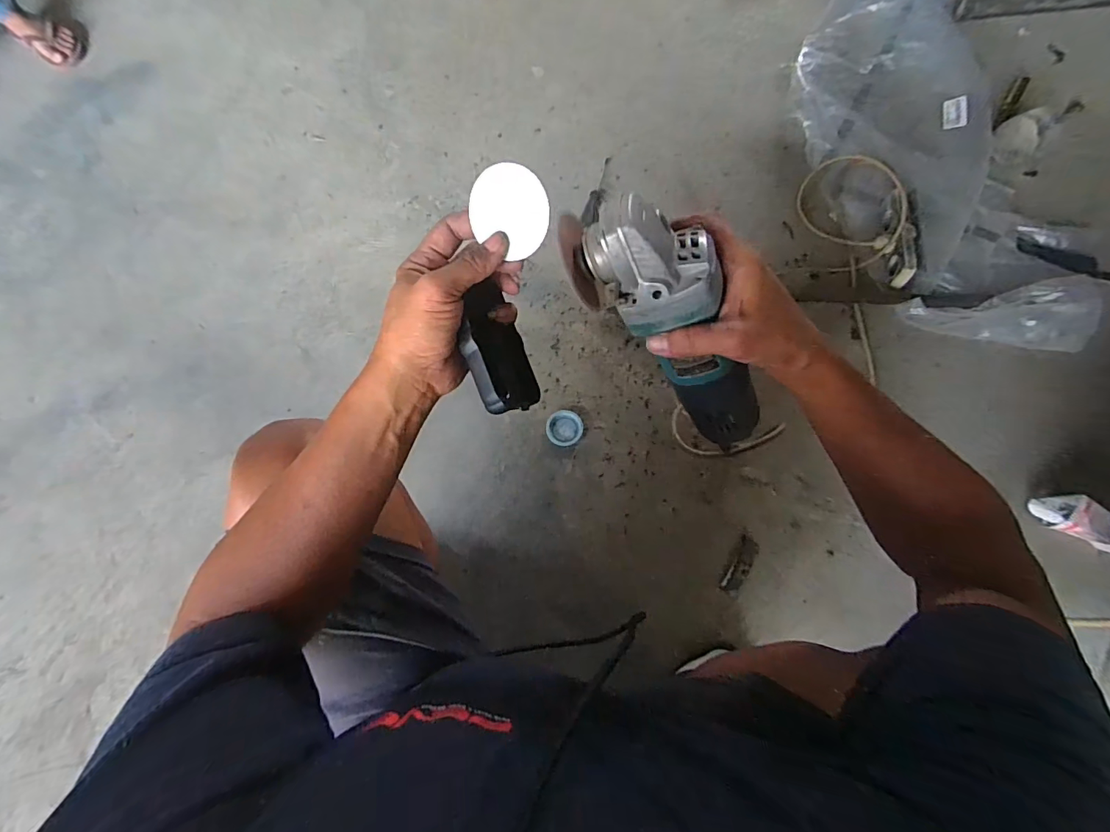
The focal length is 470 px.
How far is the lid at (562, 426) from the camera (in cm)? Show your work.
Endpoints: (545, 428), (584, 428)
True size: about 6.9 cm
Apparent size = 584 - 545 = 39 px
Distance = focal length * true size / apparent size = 470 * 6.9 / 39 = 83.2 cm
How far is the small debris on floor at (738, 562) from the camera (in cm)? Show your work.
Endpoints: (751, 535), (725, 593)
True size: about 9.8 cm
Apparent size = sqrt((751 - 725)^2 + (593 - 535)^2) = 64 px
Distance = focal length * true size / apparent size = 470 * 9.8 / 64 = 72.0 cm
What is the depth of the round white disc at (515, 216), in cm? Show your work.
Endpoints: (508, 161), (508, 262)
True size: about 6.9 cm
Apparent size = 262 - 161 = 101 px
Distance = focal length * true size / apparent size = 470 * 6.9 / 101 = 32.1 cm
